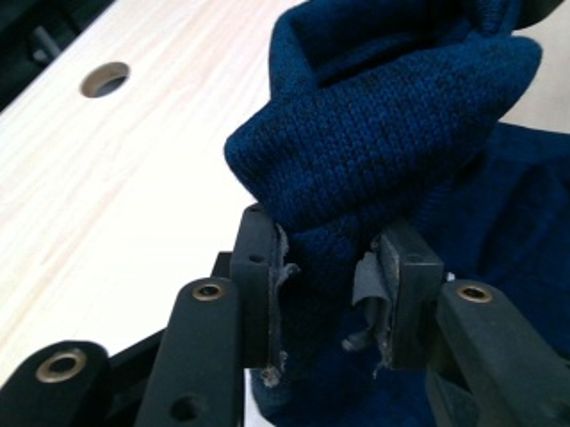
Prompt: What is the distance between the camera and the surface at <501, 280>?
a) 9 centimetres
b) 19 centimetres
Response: b

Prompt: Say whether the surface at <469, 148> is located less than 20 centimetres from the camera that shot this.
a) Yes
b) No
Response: a

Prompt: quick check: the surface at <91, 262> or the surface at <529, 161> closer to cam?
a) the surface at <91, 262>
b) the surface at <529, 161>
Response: b

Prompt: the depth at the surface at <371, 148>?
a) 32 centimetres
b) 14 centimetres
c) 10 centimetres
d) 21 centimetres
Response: c

